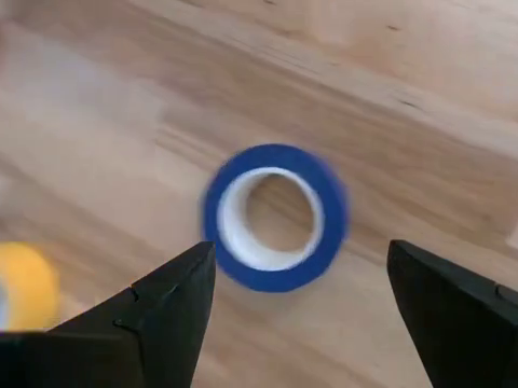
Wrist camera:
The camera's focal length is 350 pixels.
1. What left-right shift would put the TCP in line with the blue tape roll at <273, 271>, in centimetres? No need to be exact.
1 cm left
2. For the fingertips to meet the yellow tape roll at <0, 280>, what sideways, vertical and forward/back shift is required, in centimetres? No need to be exact.
16 cm left / 6 cm down / 7 cm forward
3. After going 1 cm forward, am I still short of the blue tape roll at <273, 271>? Reply YES or NO.
YES
